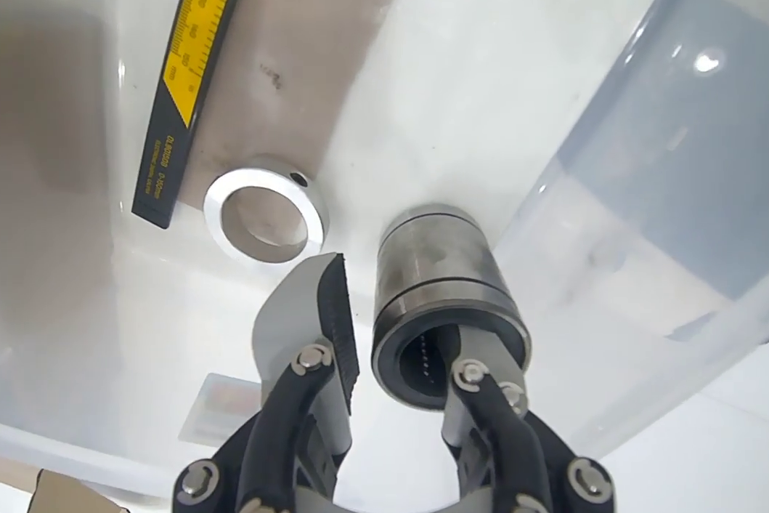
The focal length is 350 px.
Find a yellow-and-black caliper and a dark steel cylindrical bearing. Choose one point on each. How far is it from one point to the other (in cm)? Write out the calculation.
Yellow-and-black caliper: at (190, 70), depth ≈ 11.5 cm
Dark steel cylindrical bearing: at (440, 281), depth ≈ 11.3 cm
Difference across the image ≈ 11.3 cm
Depth difference = 11.5 − 11.3 = 0.2 cm
Straight-line distance = √(difference across the image² + depth difference²) = √(11.3² + 0.2²) = 11.3 cm
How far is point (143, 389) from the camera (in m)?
0.241
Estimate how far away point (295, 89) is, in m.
0.126
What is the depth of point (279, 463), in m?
0.071
